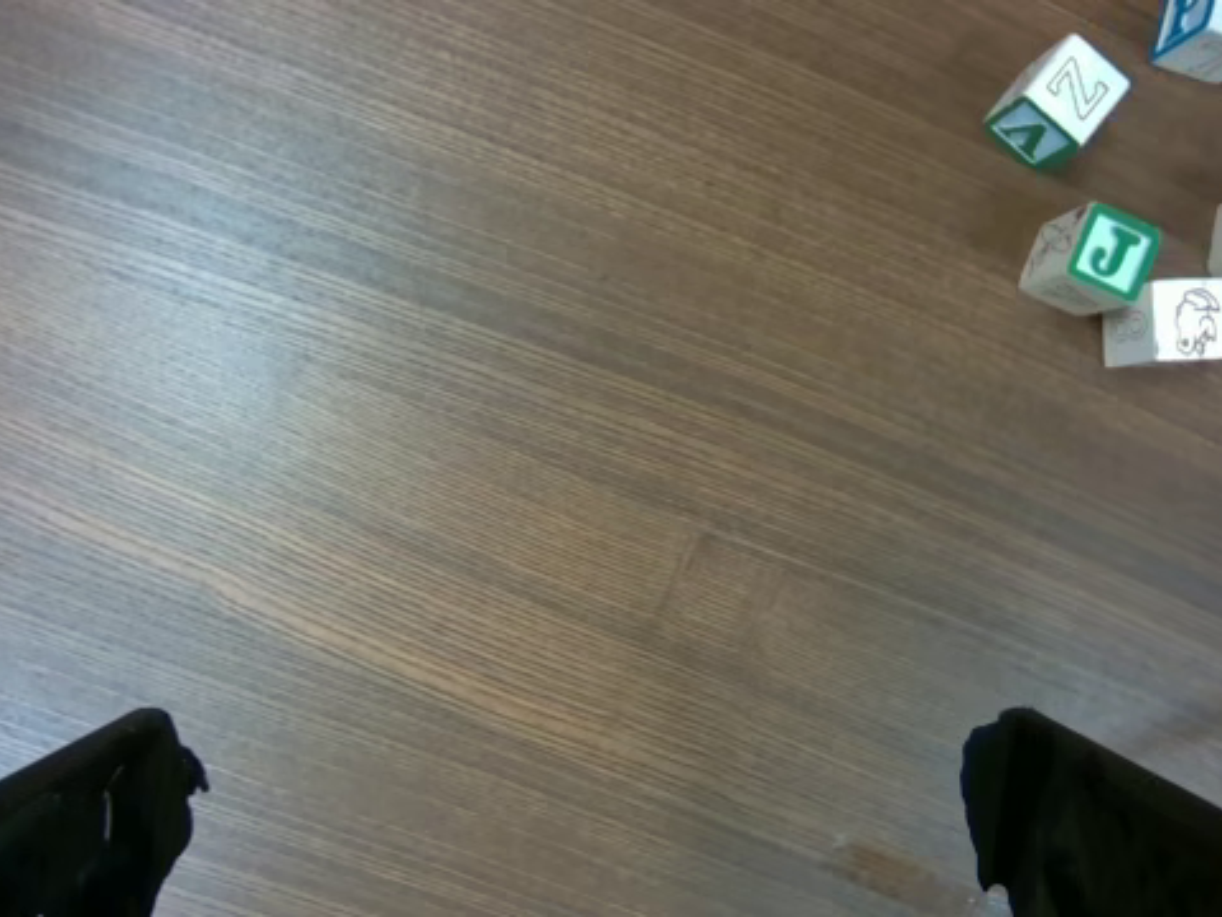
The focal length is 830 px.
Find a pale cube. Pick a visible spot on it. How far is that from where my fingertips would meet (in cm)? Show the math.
Where the fingertips would meet: pixel (581, 753), depth ~ 9.5 cm
Pale cube: pixel (1055, 105), depth ~ 30.4 cm
Ahead = object depth - fingertip depth = 30.4 - 9.5 = 20.9 cm
Right of the fingertips ~ 17.4 cm
Down from the fingertips ~ -16.5 cm
Straight-line distance = sqrt(ahead**2 + right**2 + down**2) = sqrt(20.9**2 + 17.4**2 + (-16.5)**2) = 31.8 cm
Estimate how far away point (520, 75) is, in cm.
31.9
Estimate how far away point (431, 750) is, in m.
0.317
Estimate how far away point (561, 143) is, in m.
0.321
